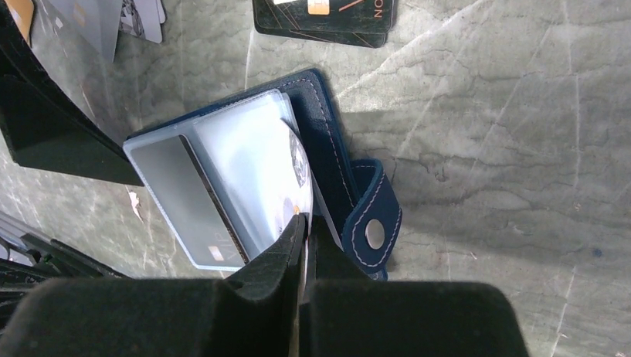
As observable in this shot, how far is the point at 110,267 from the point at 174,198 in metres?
0.27

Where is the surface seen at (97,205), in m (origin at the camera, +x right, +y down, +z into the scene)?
(-0.203, 0.025, 0.315)

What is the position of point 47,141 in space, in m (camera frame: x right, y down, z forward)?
(-0.160, -0.022, 0.203)

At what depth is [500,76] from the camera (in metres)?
0.10

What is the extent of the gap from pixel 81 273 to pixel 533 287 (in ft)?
1.62

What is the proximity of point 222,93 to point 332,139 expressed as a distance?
6.3cm

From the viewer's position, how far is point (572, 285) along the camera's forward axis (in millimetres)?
119

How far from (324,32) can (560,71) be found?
7.4 cm

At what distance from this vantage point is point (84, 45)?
20.0 centimetres

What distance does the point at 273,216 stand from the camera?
0.18 m

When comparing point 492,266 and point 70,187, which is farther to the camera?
point 70,187

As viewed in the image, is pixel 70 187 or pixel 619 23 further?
pixel 70 187

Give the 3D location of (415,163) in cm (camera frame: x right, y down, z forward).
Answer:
(3.9, -0.6, 12.8)

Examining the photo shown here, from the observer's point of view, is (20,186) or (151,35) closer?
(151,35)

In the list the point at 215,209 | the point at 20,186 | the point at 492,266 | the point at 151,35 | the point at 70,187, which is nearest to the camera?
the point at 492,266

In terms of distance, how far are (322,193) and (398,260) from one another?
4.9cm

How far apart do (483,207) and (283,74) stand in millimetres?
94

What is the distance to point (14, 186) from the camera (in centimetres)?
42.8

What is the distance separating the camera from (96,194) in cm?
30.4

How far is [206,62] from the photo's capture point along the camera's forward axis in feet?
0.52

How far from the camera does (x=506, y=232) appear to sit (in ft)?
0.40

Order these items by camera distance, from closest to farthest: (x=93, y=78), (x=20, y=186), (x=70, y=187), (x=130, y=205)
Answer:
(x=93, y=78), (x=130, y=205), (x=70, y=187), (x=20, y=186)

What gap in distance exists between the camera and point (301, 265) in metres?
0.09
